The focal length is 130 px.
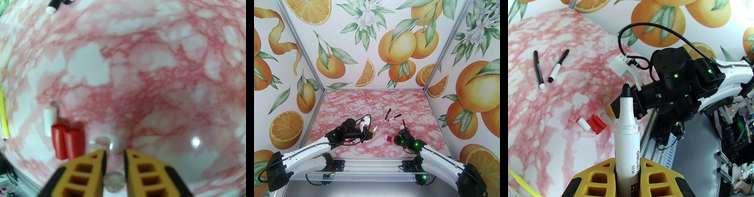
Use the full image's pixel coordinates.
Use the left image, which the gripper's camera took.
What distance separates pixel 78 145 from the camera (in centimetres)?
10.8

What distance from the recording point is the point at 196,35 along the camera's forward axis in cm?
7.8

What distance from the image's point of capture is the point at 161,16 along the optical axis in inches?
3.44

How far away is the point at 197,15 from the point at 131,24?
0.201 feet

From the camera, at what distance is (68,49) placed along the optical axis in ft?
0.403

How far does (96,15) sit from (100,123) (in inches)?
4.09

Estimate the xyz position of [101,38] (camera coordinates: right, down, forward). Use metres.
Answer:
(-0.013, -0.049, 0.108)

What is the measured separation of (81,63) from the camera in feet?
0.381

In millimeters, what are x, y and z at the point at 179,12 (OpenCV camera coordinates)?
(54, -68, 81)

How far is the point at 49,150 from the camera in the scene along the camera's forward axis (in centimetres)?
13.9

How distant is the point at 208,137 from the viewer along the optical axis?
0.075 meters

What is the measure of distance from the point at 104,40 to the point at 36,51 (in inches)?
4.31

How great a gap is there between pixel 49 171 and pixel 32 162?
2.22 inches

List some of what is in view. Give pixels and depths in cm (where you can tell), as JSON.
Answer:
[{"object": "white cap", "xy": [50, 119], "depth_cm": 11.8}, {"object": "clear round cap", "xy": [114, 180]}, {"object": "yellow pen", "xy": [3, 115]}]

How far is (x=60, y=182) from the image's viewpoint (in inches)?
1.77

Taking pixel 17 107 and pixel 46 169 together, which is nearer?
pixel 46 169

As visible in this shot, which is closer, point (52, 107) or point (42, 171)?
point (52, 107)

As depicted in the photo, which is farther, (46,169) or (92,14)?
(46,169)
